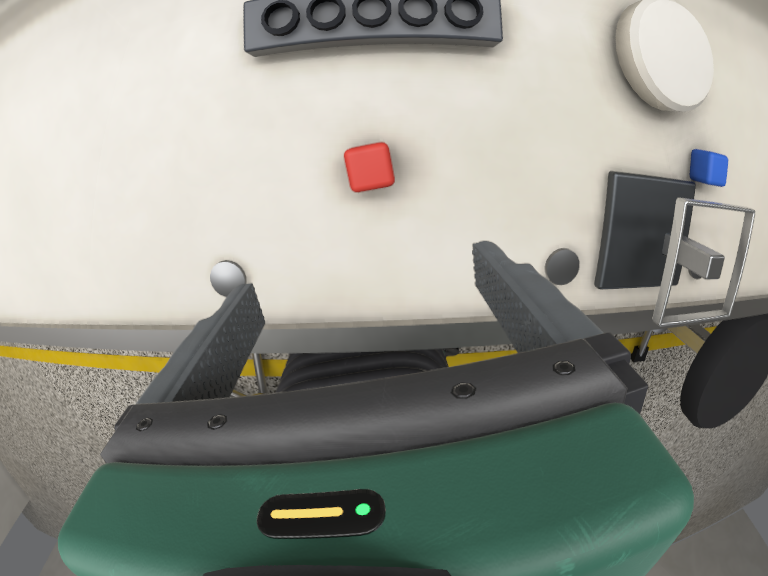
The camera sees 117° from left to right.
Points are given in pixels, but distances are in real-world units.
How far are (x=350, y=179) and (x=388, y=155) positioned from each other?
3.7 cm

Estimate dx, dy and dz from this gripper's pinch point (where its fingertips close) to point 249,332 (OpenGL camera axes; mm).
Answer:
(-53, -23, 18)

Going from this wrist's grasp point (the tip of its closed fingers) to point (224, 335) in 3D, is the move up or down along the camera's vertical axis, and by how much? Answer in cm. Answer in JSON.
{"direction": "down", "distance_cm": 2.1}

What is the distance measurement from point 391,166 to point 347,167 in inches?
1.41

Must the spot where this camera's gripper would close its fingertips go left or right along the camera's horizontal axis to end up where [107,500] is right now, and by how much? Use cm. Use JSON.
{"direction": "left", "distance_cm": 4.1}

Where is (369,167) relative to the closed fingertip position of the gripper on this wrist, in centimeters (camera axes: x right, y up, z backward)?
(-0.2, 9.5, -10.6)

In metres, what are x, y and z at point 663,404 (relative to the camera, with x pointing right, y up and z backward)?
(1.504, -0.627, -1.558)

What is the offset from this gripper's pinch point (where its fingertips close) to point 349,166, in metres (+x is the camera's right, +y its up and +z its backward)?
(-0.018, 0.097, -0.106)

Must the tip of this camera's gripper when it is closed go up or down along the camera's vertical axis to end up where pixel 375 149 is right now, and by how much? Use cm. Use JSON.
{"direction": "up", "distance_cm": 10.9}

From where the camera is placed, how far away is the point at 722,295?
0.386m

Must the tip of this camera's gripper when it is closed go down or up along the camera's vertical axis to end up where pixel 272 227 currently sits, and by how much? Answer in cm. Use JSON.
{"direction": "up", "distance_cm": 5.7}

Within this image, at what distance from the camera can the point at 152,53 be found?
0.891 feet

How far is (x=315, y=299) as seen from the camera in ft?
1.244

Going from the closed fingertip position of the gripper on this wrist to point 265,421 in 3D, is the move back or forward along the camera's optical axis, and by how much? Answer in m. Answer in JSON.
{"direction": "back", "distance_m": 0.117}

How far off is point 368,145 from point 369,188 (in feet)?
0.117

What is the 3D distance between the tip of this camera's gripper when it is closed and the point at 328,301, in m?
0.201

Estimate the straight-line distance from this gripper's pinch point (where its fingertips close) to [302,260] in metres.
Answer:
0.192

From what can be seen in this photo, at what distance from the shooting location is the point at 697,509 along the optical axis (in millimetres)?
2210

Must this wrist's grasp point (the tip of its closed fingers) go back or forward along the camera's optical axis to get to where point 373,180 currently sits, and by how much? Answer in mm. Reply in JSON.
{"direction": "forward", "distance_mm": 110}

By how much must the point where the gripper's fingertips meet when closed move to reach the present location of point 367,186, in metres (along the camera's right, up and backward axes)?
(-0.004, 0.081, -0.113)
